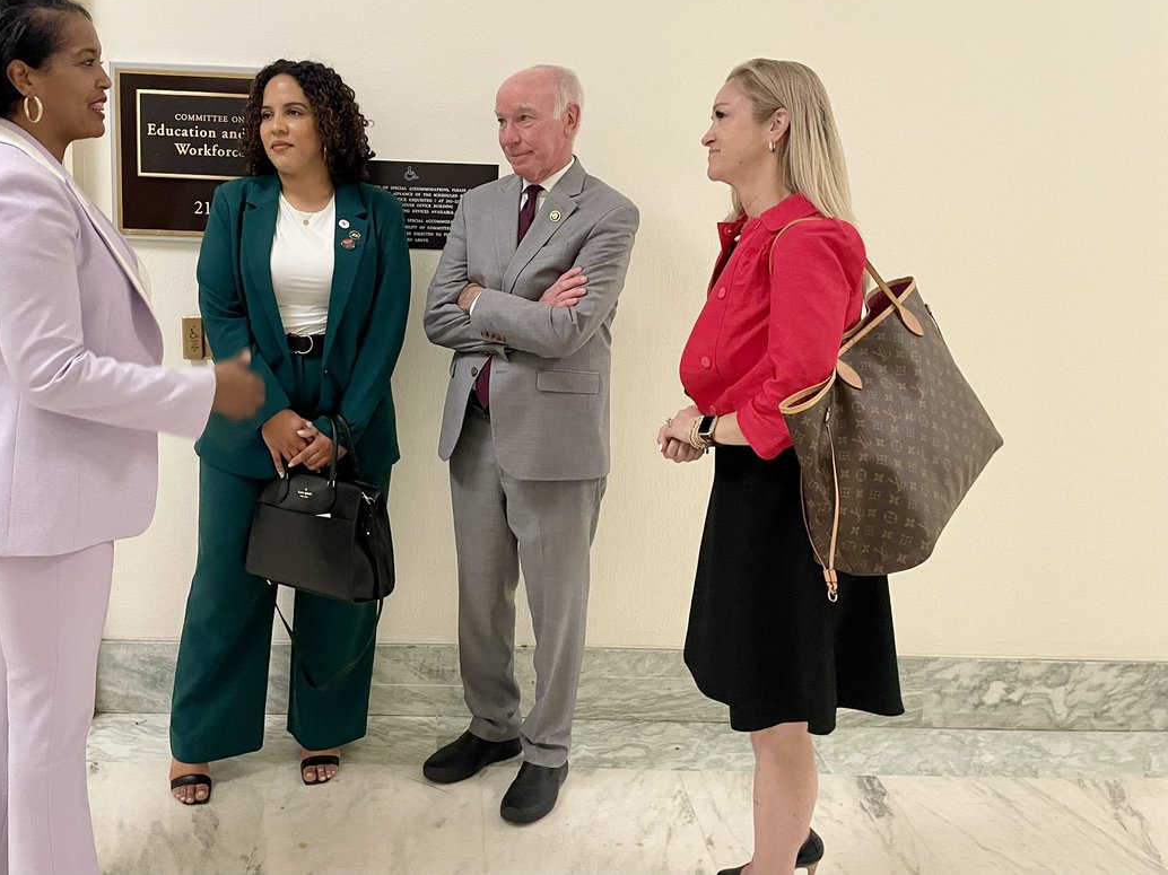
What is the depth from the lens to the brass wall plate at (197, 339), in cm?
318.4
